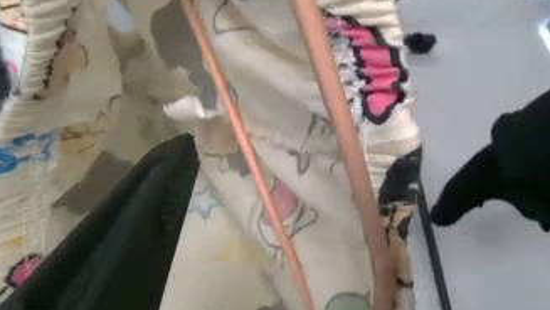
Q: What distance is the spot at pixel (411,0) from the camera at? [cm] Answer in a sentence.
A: Seen from the camera, the spot at pixel (411,0) lies at a depth of 126.1cm.
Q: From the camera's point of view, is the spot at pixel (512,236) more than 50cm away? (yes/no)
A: yes
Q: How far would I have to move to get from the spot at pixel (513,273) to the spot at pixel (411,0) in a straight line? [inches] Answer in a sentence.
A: Measured in 3D, the distance from the spot at pixel (513,273) to the spot at pixel (411,0) is 26.7in.
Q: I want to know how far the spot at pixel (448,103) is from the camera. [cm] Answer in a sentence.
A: Looking through the camera, the spot at pixel (448,103) is about 121.4cm away.
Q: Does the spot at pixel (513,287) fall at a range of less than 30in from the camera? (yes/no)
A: no
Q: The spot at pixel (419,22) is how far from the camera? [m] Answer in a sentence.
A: The distance between the lens and the spot at pixel (419,22) is 1.256m.
